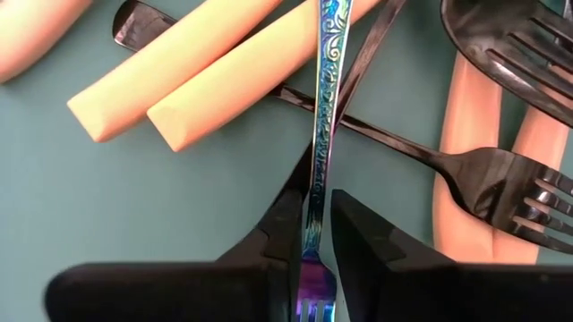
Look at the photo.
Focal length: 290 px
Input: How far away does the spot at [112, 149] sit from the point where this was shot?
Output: 118 millimeters
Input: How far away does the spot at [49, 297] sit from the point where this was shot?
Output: 36 millimeters
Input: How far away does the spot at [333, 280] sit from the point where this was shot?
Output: 110 millimeters
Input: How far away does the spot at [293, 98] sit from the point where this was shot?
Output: 109 millimeters
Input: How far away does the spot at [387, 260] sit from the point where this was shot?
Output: 60 millimeters
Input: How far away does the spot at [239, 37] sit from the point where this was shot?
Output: 100 millimeters
